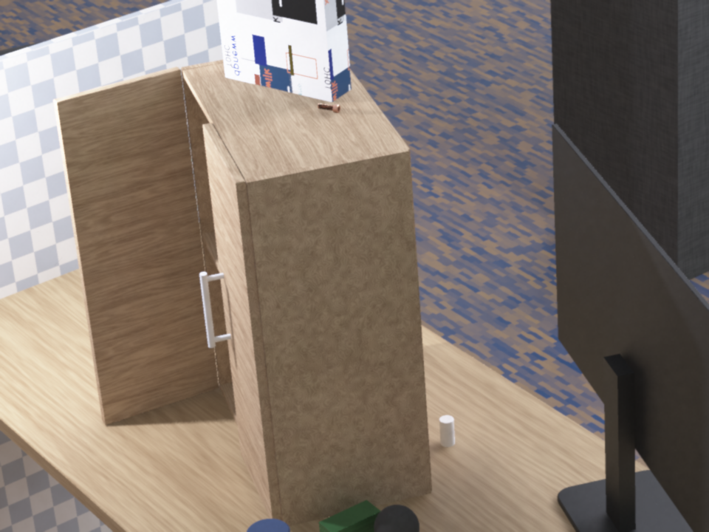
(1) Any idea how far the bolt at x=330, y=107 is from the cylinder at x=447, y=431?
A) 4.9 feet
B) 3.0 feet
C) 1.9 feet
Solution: C)
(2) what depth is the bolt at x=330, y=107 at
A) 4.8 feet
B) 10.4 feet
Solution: B)
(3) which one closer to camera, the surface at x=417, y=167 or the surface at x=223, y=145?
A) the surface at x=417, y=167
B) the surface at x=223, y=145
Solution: B)
